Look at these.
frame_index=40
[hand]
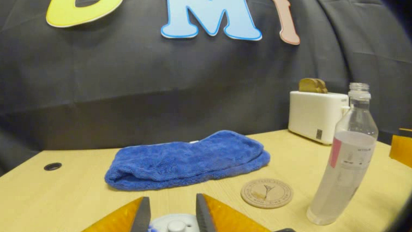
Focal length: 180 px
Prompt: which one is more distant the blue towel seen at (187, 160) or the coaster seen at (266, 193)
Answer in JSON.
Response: {"result": "blue towel"}

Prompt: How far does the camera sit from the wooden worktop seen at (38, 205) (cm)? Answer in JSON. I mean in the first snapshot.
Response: {"result_cm": 17}

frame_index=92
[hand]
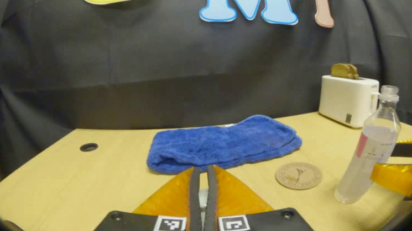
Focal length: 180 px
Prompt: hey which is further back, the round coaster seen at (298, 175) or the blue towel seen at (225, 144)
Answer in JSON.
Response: {"result": "blue towel"}

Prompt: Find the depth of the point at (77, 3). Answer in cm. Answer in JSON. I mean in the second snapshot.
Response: {"result_cm": 36}

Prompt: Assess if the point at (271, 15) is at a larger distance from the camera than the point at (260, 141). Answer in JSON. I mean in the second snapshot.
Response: {"result": true}

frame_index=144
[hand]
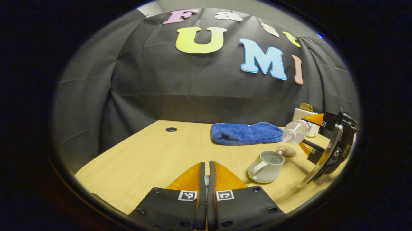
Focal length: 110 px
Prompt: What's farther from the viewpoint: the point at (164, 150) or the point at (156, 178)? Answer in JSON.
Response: {"result": "point at (164, 150)"}

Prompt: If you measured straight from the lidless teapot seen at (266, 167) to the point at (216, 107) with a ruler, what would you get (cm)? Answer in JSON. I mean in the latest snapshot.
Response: {"result_cm": 49}

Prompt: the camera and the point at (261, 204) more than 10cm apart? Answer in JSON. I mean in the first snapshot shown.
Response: {"result": true}

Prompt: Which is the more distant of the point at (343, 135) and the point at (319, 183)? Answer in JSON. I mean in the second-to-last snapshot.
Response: {"result": "point at (343, 135)"}

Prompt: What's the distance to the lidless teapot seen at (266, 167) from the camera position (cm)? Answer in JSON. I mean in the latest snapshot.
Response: {"result_cm": 16}

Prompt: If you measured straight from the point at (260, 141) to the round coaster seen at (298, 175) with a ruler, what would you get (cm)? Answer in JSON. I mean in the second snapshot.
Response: {"result_cm": 14}

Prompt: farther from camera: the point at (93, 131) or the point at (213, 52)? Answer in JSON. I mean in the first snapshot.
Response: {"result": "point at (213, 52)"}

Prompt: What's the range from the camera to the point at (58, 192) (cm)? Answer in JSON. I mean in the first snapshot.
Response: {"result_cm": 23}

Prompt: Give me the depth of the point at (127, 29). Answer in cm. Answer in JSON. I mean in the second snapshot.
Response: {"result_cm": 46}

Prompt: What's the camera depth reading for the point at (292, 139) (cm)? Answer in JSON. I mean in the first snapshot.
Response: {"result_cm": 56}

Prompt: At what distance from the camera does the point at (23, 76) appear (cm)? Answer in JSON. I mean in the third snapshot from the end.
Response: {"result_cm": 33}

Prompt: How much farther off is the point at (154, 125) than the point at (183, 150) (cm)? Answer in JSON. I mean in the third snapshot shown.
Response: {"result_cm": 22}

